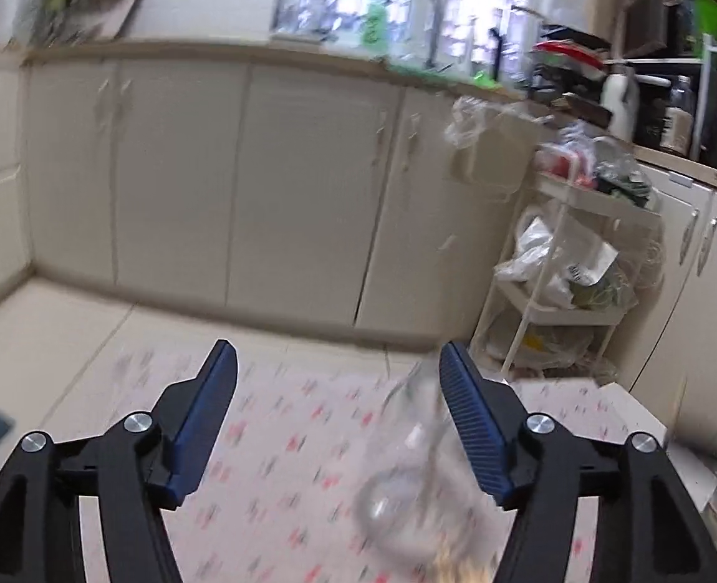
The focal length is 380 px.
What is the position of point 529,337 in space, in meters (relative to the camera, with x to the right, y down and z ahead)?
(0.451, 0.128, 0.946)

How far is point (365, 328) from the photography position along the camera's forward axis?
112.4cm

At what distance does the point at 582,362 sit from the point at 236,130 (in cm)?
111.4

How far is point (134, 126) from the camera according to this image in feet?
2.640

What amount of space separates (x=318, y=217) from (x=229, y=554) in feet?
2.777

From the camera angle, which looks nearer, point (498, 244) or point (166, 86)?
point (166, 86)

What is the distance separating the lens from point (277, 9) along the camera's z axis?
1125 millimetres

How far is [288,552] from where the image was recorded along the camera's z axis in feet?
0.657

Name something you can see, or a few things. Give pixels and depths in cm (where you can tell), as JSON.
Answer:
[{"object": "clear glass jar", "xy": [411, 491]}, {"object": "cherry-print tablecloth", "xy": [275, 466], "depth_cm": 26.1}]

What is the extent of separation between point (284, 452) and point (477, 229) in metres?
0.832

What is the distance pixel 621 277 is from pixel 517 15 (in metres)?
1.209

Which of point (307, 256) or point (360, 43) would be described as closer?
point (307, 256)

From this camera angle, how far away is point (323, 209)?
0.948 m

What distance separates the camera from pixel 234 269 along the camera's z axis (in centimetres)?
101.7

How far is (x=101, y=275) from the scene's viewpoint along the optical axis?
1005mm

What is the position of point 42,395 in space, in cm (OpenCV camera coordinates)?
(-73.2, 27.2, 65.4)

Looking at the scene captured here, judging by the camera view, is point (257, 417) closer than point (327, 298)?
Yes

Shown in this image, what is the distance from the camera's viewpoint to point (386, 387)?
0.367 m
